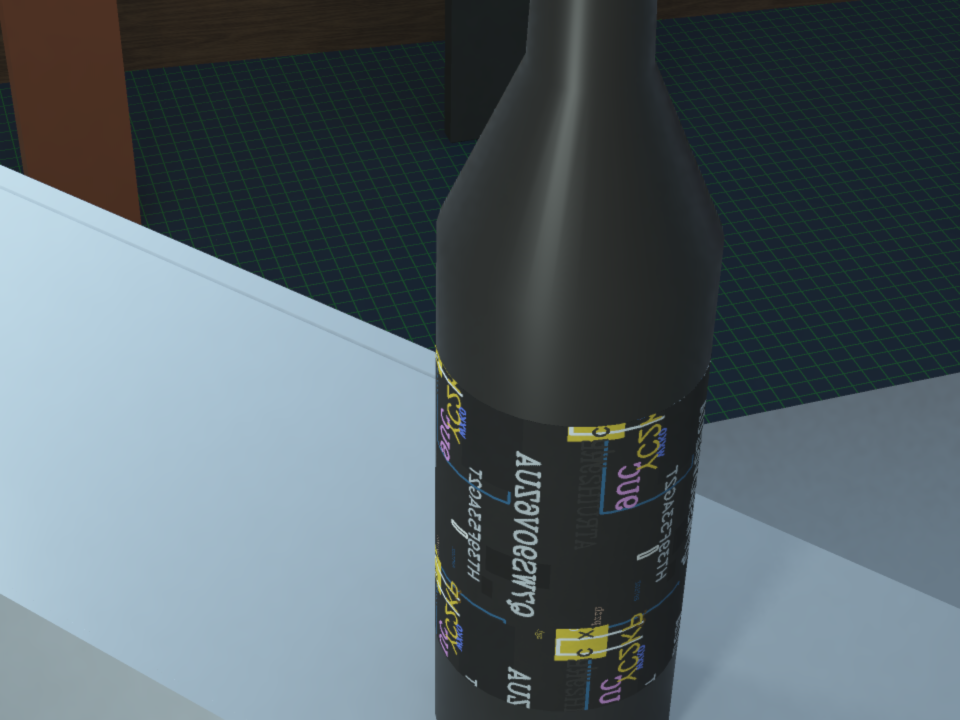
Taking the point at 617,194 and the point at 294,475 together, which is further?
the point at 294,475

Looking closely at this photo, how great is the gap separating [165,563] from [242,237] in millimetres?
2638

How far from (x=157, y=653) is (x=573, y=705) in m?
0.15

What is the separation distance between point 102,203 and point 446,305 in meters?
2.81

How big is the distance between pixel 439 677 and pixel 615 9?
0.779 feet

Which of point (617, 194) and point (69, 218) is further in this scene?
point (69, 218)

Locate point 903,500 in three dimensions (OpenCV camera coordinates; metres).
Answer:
(0.324, 0.107, 1.470)

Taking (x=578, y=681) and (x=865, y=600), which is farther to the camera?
(x=865, y=600)

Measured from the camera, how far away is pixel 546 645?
55.1 centimetres

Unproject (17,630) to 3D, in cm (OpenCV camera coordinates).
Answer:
(-16.0, 9.3, 66.5)

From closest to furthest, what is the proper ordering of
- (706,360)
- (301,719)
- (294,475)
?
(706,360) < (301,719) < (294,475)

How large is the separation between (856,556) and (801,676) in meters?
0.81

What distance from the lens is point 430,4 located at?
3770 millimetres

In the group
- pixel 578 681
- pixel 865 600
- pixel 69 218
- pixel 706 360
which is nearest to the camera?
pixel 706 360

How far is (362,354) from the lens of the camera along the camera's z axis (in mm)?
765

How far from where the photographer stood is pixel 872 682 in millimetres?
632

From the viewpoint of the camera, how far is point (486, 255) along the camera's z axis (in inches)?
19.03

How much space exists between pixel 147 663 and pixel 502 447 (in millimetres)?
185

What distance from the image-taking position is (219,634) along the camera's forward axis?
0.64m

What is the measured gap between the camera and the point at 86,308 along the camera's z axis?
0.79 meters

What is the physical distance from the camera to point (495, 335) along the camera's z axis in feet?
1.61

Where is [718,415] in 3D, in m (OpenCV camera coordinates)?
(0.363, 0.084, 2.927)

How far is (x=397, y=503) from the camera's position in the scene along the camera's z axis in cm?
69.7
